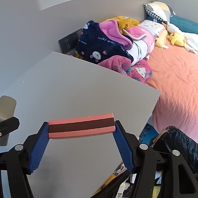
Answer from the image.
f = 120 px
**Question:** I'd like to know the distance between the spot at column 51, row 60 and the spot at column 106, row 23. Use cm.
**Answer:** Roughly 30.5 cm

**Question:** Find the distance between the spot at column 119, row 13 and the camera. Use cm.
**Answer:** Roughly 79.7 cm

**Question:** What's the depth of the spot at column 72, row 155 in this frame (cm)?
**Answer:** Roughly 22.4 cm

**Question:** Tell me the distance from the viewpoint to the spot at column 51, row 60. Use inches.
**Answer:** Roughly 18.1 in

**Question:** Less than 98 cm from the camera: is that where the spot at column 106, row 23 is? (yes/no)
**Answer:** Yes

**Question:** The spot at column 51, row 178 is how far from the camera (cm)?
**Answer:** Roughly 19.1 cm

